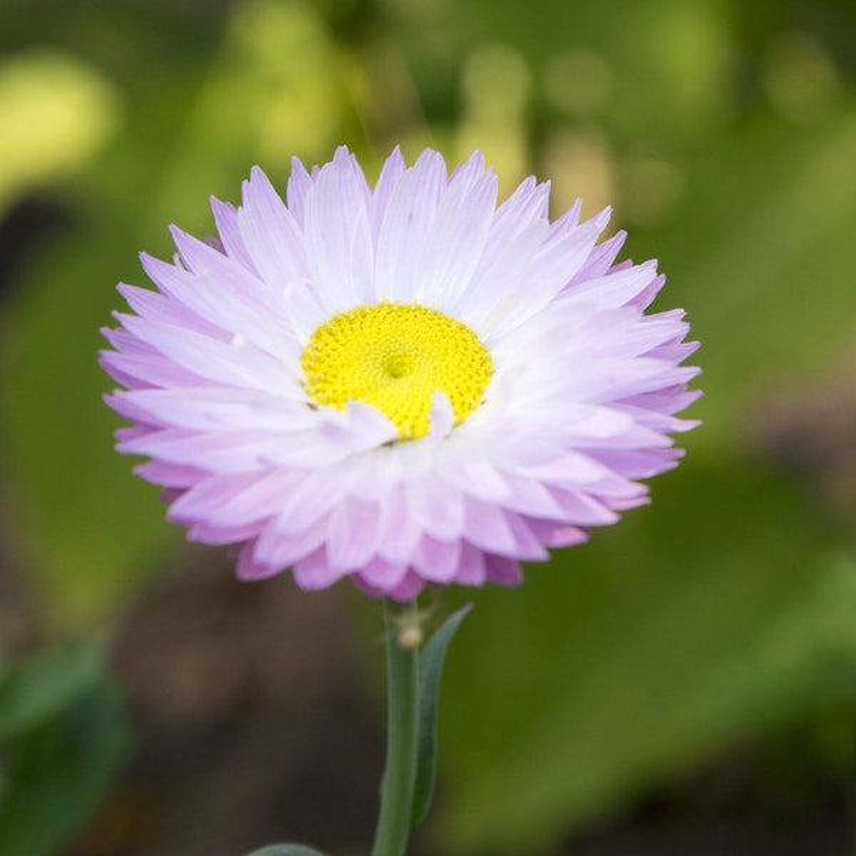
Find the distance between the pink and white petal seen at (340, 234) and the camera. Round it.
0.14 m
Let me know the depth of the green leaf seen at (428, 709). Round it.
0.14 m
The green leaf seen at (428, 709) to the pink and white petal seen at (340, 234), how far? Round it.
0.03 m
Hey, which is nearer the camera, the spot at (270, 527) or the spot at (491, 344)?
the spot at (270, 527)
